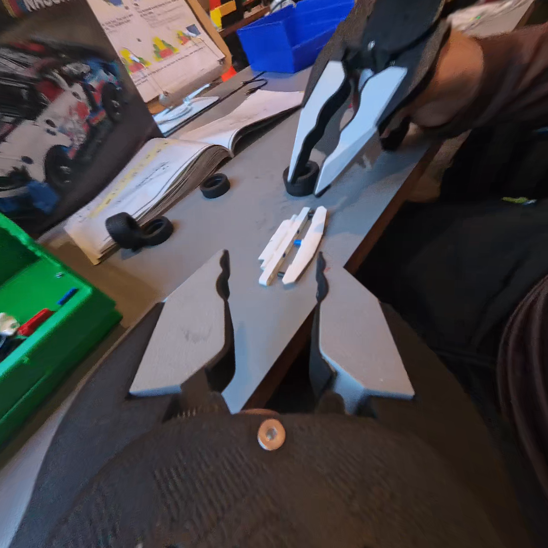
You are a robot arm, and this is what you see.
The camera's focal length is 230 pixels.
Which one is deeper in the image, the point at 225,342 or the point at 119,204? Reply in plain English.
I'd go with the point at 119,204.
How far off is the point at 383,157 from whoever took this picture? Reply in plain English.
I'd estimate 27.5 centimetres.
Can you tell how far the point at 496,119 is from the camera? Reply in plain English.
It's roughly 24.1 centimetres from the lens.
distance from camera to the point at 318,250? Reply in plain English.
21.7 centimetres, roughly.
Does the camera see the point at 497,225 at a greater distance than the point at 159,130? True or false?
false
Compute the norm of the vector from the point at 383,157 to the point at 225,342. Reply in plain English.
They're about 29.7 centimetres apart.
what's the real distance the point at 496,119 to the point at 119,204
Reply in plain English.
Straight line: 48.4 centimetres.
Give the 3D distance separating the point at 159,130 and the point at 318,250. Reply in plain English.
About 48.0 centimetres apart.
